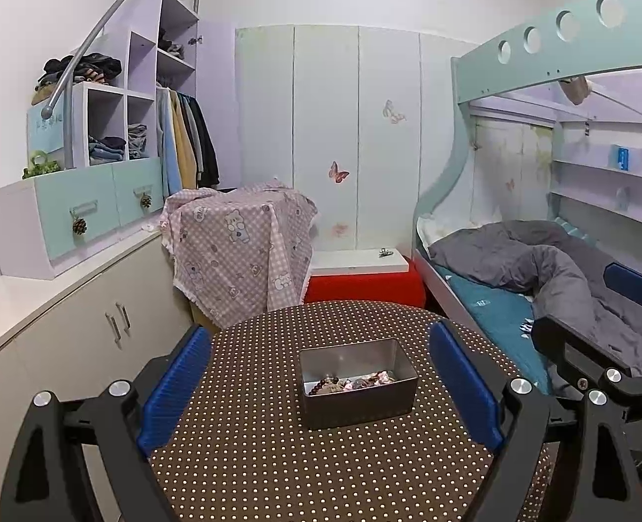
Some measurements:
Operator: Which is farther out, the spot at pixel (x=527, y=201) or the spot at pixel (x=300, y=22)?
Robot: spot at pixel (x=527, y=201)
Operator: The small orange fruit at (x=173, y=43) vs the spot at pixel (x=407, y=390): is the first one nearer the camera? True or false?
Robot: Can't see any small orange fruit
